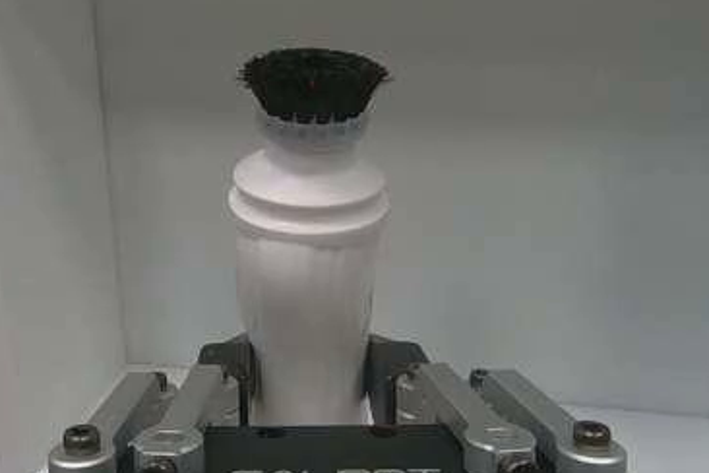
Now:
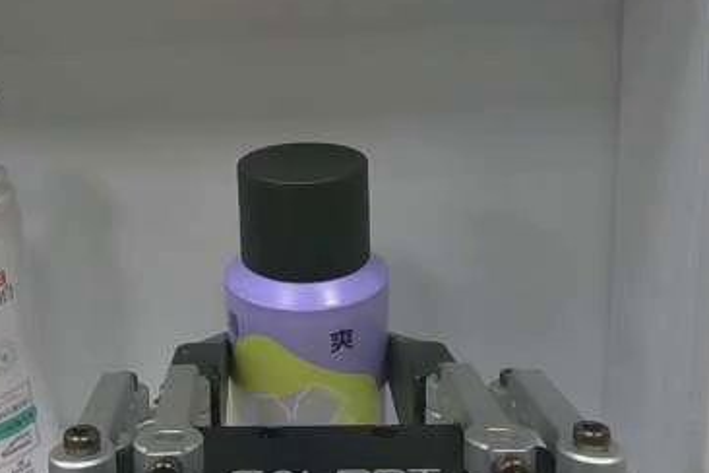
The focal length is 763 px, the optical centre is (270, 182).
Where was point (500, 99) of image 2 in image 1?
[647, 110]
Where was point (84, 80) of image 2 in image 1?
hidden
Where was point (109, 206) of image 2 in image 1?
hidden
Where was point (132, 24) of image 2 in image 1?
[327, 30]
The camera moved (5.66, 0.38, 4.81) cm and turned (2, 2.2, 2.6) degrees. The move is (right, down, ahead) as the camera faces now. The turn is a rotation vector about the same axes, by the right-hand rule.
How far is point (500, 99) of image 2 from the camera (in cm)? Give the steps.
Match in image 1: (647, 110)
Lens distortion: small
Without the rotation = (647, 110) rotated by (-2, -2.2, -2.6) degrees = (607, 122)
Parallax in x = 607 − 500 = 107 px
Pixels from centre = 607 − 270 = 337 px
Depth = (focal length × move right − pixels from centre × move ahead) / parallax = (763 × 5.66 − 337 × 4.81) / 107 = (4318.58 − 1620.97) / 107 = 2697.61 / 107 = 25.2 cm
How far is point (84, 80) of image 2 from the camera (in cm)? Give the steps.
Match in image 1: hidden, so can't triangulate
Depth ≈ 27.5 cm
